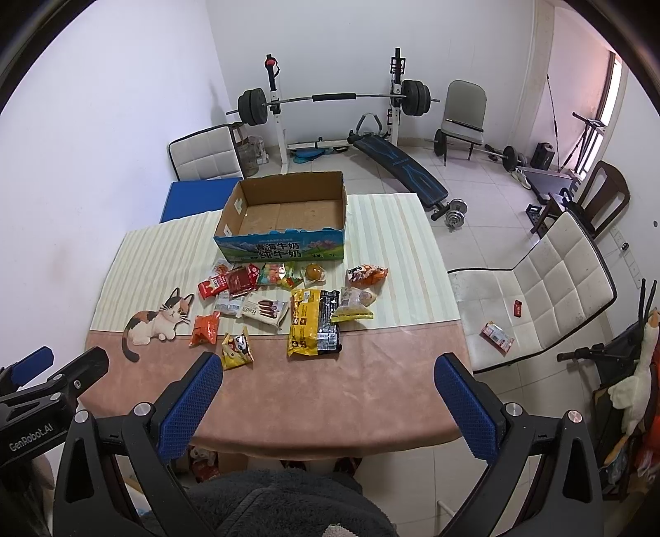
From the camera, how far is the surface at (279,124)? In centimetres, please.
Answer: 182.7
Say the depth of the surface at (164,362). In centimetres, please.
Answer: 54.4
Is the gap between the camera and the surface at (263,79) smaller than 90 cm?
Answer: No
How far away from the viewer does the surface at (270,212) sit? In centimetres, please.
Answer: 78.6
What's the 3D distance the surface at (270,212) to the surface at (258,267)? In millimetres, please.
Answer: 223
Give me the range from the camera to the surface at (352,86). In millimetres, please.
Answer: 1776
